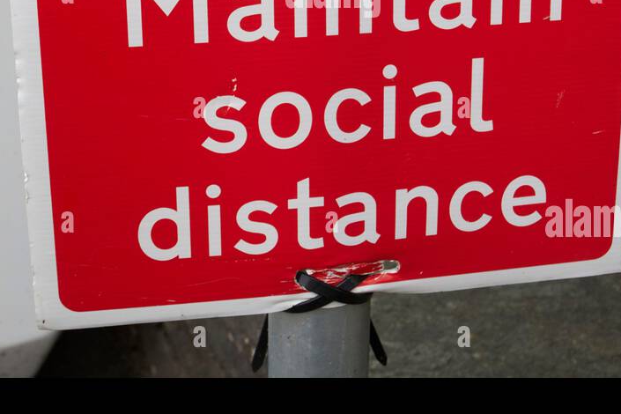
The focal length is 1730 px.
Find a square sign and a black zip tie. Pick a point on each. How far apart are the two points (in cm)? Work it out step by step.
Square sign: pixel (321, 3), depth ≈ 121.6 cm
Black zip tie: pixel (318, 303), depth ≈ 125.3 cm
Offset in the image plane ≈ 21.6 cm
Depth offset = 125.3 − 121.6 = 3.7 cm
Distance = √(offset in the image plane² + depth offset²) = √(21.6² + 3.7²) = 21.9 cm
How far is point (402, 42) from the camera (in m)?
1.24
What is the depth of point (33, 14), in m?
1.18
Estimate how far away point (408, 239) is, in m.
1.27
